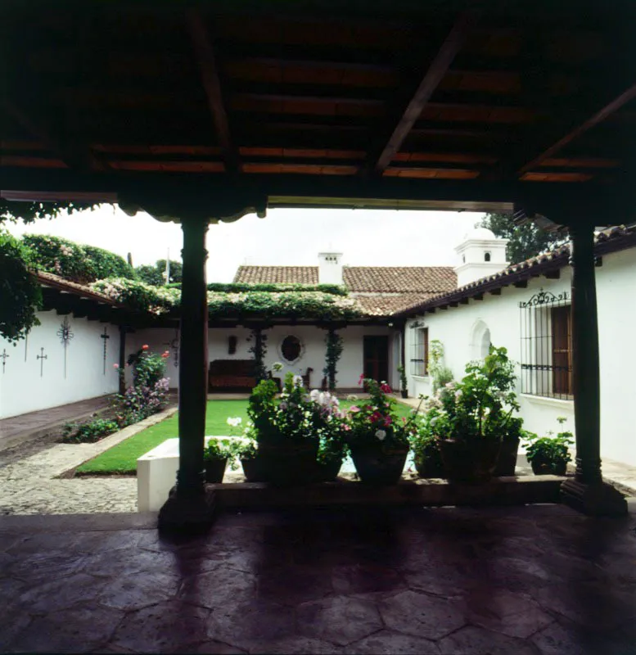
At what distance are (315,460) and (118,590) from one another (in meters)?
1.61

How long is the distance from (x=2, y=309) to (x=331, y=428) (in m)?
4.66

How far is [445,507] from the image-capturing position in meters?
3.60

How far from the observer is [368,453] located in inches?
138

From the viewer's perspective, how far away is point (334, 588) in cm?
238

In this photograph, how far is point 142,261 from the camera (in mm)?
34344

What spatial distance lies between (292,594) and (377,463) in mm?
1377

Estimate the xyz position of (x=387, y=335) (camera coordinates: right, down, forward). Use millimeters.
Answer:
(2753, 308, 17422)

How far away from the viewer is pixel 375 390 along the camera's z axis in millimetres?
3773

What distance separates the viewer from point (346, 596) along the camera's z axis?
7.53 feet

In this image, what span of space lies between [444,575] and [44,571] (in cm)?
231

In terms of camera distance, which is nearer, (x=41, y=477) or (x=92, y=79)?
(x=92, y=79)

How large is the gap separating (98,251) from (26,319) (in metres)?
19.5

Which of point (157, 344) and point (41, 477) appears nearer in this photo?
point (41, 477)

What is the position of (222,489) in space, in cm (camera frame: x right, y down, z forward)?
(-76, 129, 351)

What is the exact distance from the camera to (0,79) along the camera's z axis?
2.12 m

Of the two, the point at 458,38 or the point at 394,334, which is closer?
the point at 458,38

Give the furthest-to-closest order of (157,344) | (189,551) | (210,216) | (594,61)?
(157,344)
(210,216)
(189,551)
(594,61)

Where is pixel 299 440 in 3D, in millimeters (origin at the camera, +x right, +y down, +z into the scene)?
(-141, 880, 3441)

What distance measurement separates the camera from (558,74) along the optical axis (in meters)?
2.27

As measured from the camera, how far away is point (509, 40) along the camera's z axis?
6.59 ft

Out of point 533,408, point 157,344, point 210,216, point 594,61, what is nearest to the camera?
point 594,61

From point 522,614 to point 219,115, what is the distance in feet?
9.86
